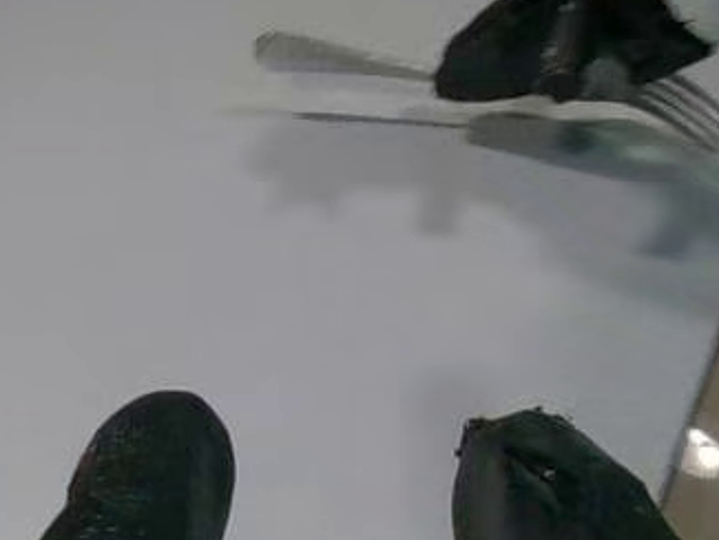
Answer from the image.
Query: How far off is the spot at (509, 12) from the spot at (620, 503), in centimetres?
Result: Roughly 28.3cm.
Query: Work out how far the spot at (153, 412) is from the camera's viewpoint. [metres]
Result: I'd say 0.086m.
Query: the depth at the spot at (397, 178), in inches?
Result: Roughly 14.1in from the viewpoint.
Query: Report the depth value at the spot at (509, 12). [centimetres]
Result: I'd say 33.4cm.
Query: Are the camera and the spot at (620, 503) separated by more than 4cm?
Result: yes
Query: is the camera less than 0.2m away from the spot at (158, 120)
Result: no
